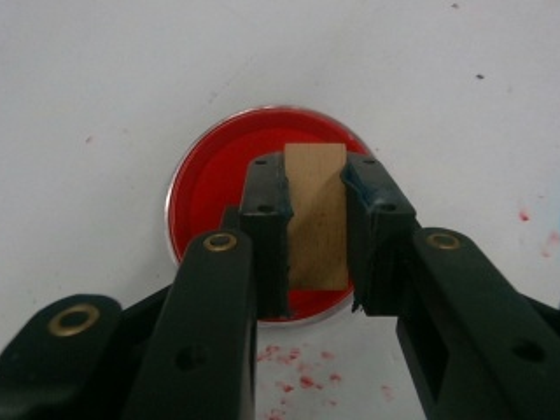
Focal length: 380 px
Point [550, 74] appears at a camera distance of 15.0 cm.
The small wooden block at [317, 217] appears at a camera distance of 10.3 cm.
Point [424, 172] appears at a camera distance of 14.7 cm.
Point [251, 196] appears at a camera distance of 9.0 cm.
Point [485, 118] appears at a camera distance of 14.9 cm.
